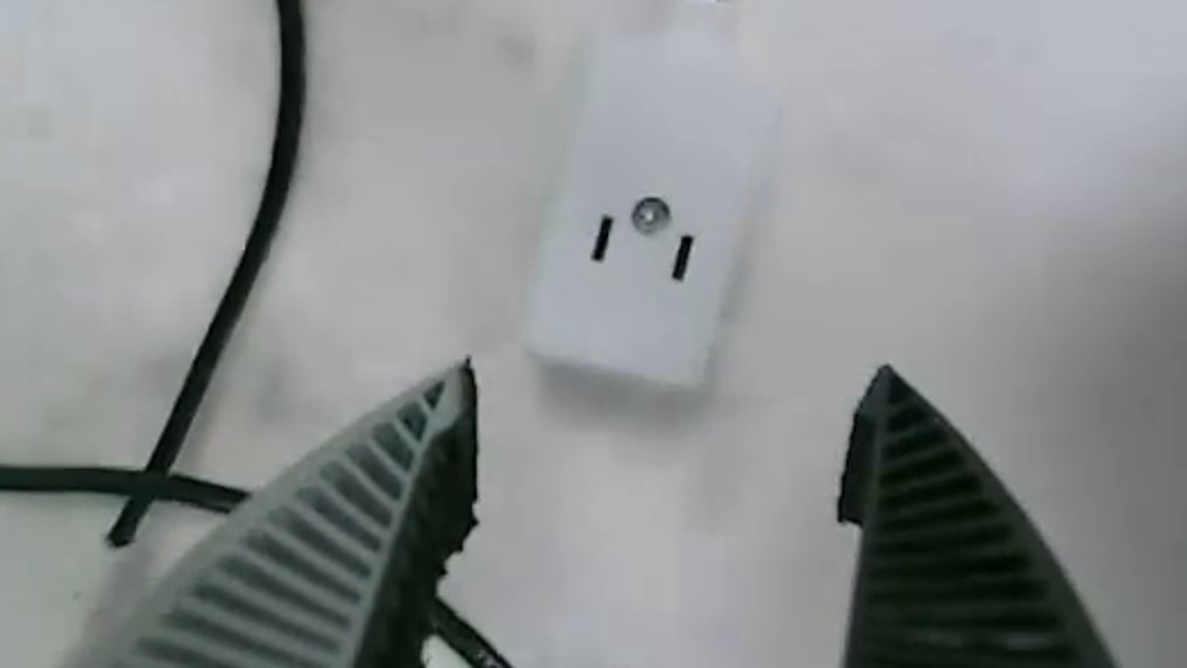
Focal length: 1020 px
Width-wise, the white plug at pixel [675, 128] comes in at 1.2 inches.
From the viewpoint of this photo, the white plug at pixel [675, 128] is 6.4 inches away.
The span of the white plug at pixel [675, 128] along its longest direction is 2.5 inches.
